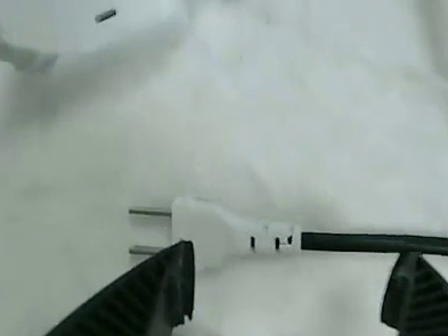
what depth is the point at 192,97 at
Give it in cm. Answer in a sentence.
Relative to the camera, the point at 192,97 sits at a depth of 16.0 cm.

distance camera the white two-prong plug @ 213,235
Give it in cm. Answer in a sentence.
The white two-prong plug @ 213,235 sits 16.2 cm from the camera.

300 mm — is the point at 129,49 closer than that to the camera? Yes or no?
yes

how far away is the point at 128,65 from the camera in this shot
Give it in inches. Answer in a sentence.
The distance between the lens and the point at 128,65 is 6.5 in.

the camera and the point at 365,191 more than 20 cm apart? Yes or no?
no

